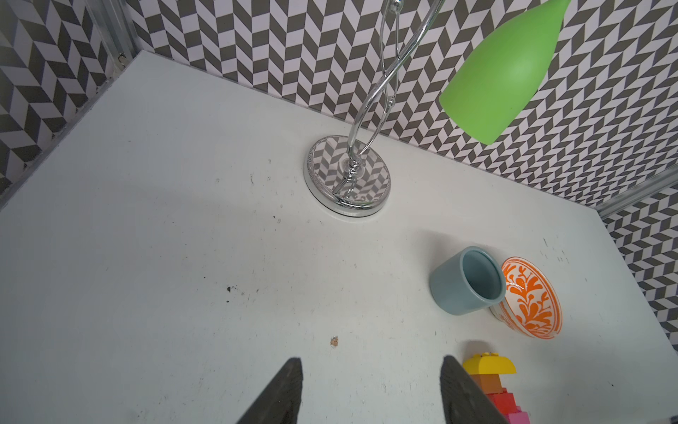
do i go right to grab the blue-grey cup?
=> Yes.
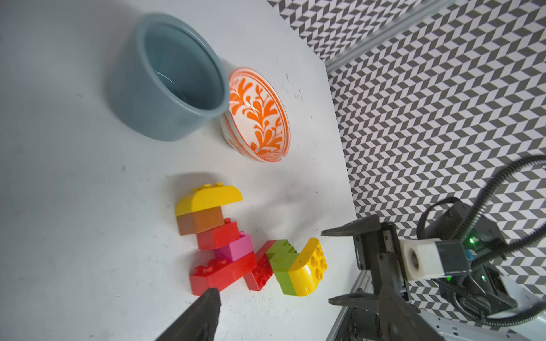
do i go right to grab the pink brick?
=> No.
